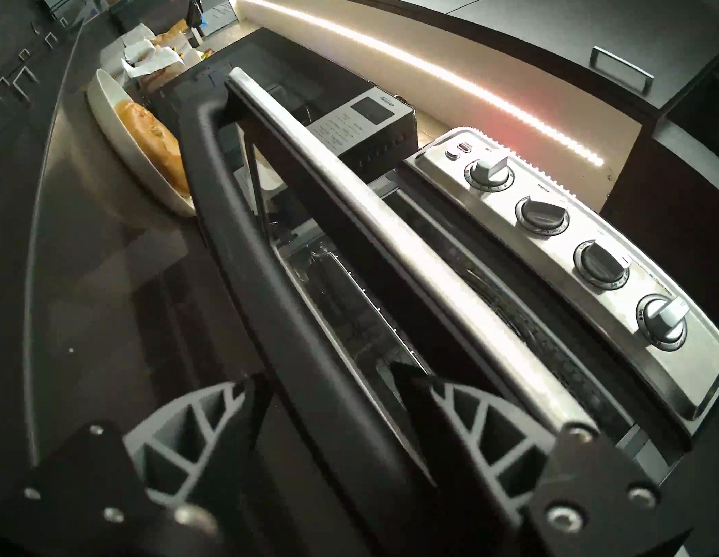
Operator: Say the depth of pixel (x=342, y=326). I need it in meters.
Robot: 0.299 metres
Operator: dist pixel (x=178, y=0) to pixel (x=294, y=223)? I need it in meters.
Robot: 1.443 metres
Operator: For this image, is the camera closer to pixel (x=569, y=41) or not, when compared with pixel (x=172, y=550)? Answer yes or no.
Robot: no
Operator: Measure how far pixel (x=464, y=178) and pixel (x=172, y=550) are from each other. I need it in meters.
Robot: 0.369 metres
Operator: Quick one: depth of pixel (x=178, y=0)? I need it in meters.
Robot: 1.103 metres
Operator: Pixel (x=464, y=178) — depth? I need it in meters.
Robot: 0.349 metres
Operator: what depth is pixel (x=410, y=207) at
I need it in meters.
Robot: 0.366 metres
